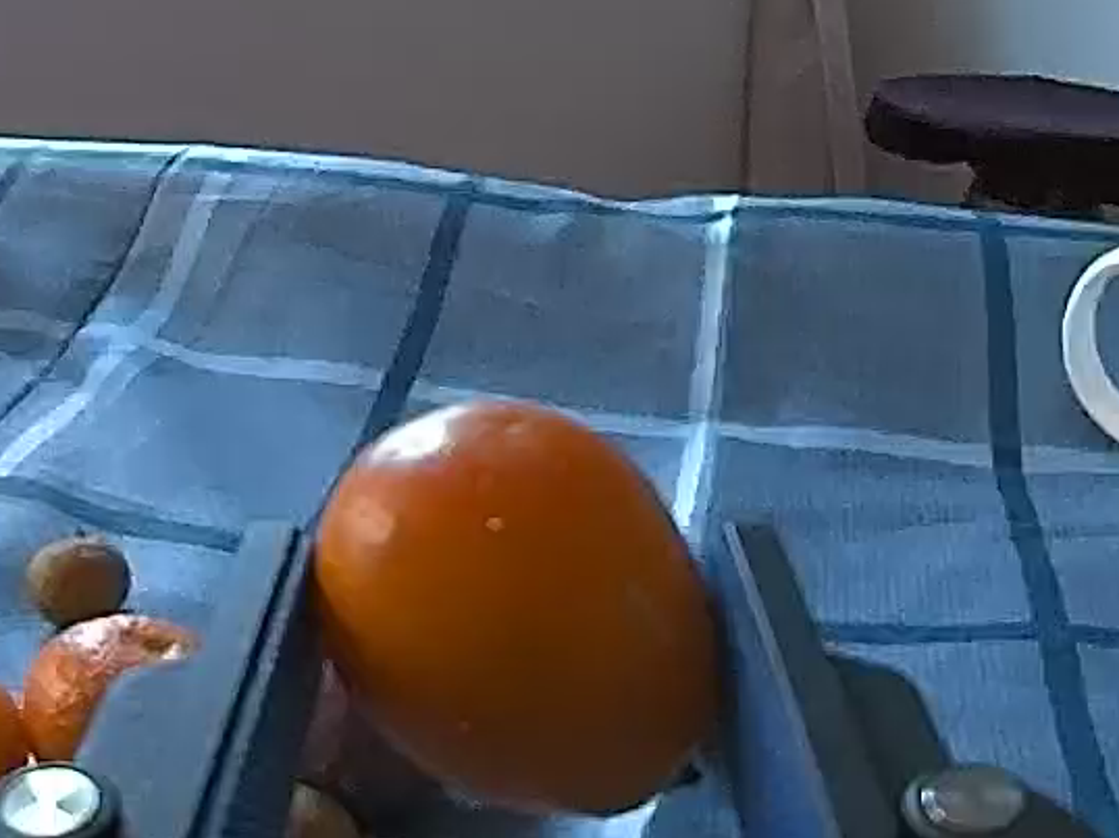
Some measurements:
How wide is the large orange seen at x=510, y=591 where the fingers would close on it (centimetres)?
=> 3.2
What depth would a depth sensor at the camera report for the large orange seen at x=510, y=591 (centimetres)?
=> 10.3
